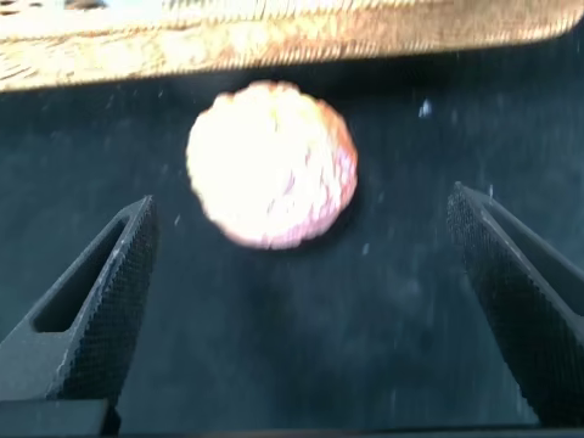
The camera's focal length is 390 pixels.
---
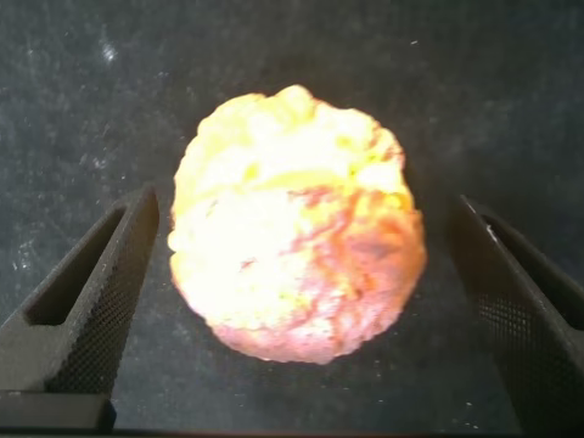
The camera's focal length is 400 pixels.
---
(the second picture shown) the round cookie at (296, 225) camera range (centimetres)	8.4
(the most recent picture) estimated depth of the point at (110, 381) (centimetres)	8.8
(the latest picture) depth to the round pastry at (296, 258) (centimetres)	8.6
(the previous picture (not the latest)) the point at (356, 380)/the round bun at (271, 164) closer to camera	round bun at (271, 164)
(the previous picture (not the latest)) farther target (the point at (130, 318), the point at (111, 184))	point at (111, 184)
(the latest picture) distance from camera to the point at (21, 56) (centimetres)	12.1
